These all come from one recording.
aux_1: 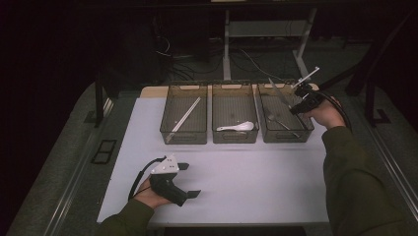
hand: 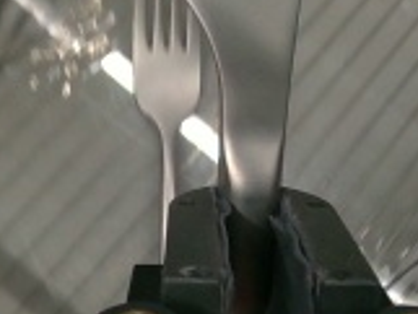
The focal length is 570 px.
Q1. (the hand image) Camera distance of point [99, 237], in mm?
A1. 186 millimeters.

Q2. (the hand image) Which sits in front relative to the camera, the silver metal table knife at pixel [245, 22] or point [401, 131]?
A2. Going with the silver metal table knife at pixel [245, 22].

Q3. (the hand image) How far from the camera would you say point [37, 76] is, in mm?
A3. Approximately 195 millimeters.

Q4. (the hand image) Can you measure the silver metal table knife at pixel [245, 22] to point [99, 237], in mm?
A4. Around 115 millimeters, point to point.

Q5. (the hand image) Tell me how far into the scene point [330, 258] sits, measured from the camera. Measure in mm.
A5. Depth: 79 millimeters.

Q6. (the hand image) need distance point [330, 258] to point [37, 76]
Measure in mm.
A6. Estimated: 145 millimeters.

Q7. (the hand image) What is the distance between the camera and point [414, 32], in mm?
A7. Roughly 220 millimeters.

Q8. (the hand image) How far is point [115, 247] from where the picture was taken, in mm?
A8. That's 186 millimeters.

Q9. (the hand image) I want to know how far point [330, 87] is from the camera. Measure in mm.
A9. It's roughly 211 millimeters from the lens.

